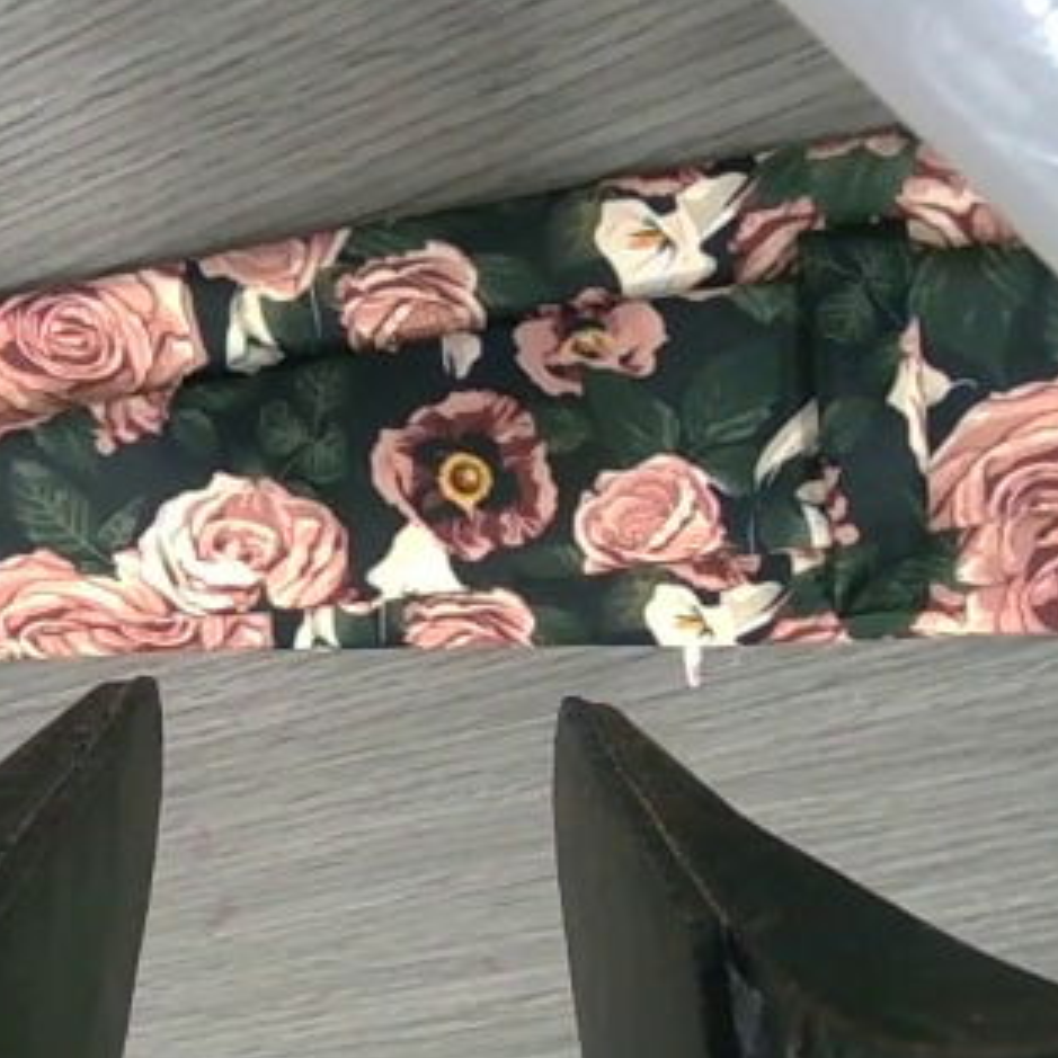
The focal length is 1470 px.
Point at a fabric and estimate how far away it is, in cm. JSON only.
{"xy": [711, 403], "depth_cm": 18.2}
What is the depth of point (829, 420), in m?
0.178
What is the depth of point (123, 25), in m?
0.184
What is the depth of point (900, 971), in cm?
7.8
